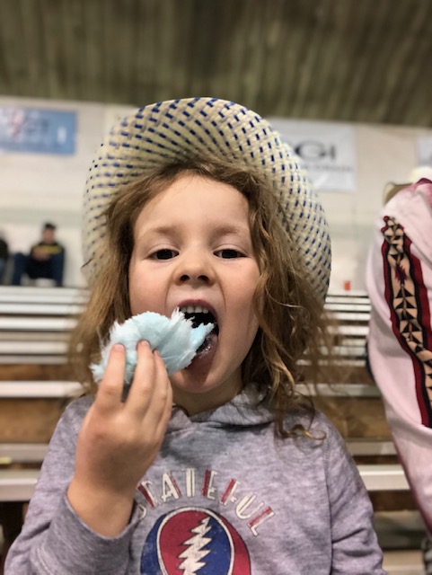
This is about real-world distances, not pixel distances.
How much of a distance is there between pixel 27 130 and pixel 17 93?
1007 mm

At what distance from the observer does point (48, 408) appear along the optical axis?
1.22 metres

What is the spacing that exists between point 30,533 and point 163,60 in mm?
4431

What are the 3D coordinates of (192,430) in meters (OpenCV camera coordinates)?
(-0.03, 0.21, 0.77)

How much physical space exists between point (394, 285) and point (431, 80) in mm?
4556

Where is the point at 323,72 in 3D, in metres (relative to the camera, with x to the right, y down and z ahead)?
(0.95, -1.89, 4.59)

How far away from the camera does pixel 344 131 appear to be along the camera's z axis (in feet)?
14.0

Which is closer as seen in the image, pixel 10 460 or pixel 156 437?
pixel 156 437

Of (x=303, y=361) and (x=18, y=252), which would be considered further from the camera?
(x=18, y=252)

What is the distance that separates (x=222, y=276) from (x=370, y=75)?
4.52 metres

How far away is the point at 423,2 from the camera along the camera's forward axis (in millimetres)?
3852

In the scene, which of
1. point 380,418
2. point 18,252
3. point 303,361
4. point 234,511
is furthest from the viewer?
point 18,252

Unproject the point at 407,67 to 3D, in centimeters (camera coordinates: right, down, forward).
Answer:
(165, -189, 450)

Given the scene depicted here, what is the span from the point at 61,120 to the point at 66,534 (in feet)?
13.7

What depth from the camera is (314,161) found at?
4148 millimetres

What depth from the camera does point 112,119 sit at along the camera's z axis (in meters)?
4.27

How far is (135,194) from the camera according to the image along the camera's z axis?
0.84m

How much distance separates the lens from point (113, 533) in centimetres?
56

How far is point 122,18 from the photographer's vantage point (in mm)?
4023

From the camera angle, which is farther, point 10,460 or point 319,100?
point 319,100

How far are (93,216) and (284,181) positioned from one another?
0.33 m

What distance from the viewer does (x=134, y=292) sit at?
2.51 ft

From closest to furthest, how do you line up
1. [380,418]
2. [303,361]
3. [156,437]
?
[156,437]
[303,361]
[380,418]
